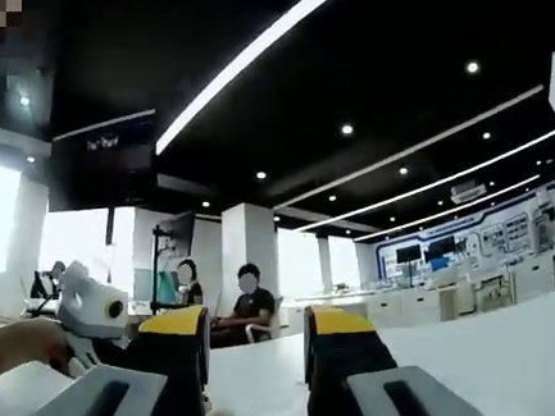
> Depth comparison between point (162, 264) and point (419, 165): which is farther?
point (419, 165)
> please estimate depth for point (395, 225)
Use meters. No need to be exact.
6.2 m
> Quick sanity check: point (82, 304) more than 0.1 m out from the camera? (Y/N)
Y
> Of the two, point (201, 223) and point (414, 227), which is closest to the camera?
point (201, 223)
> Tell me the distance between the camera and point (381, 251). Use meters. No need to be exact.
6.4 m
